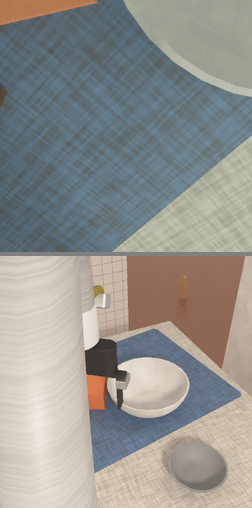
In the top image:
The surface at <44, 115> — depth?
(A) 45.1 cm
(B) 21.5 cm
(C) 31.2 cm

(B)

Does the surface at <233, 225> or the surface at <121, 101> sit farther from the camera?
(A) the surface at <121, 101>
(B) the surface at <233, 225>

(B)

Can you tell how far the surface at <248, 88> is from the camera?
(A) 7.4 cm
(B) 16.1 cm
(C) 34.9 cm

(B)

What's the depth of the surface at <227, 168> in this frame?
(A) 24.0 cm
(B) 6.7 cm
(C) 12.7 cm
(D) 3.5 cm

(A)

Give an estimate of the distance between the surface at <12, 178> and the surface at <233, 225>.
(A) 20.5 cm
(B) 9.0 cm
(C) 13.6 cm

(C)

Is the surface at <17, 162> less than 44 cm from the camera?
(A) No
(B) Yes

(B)

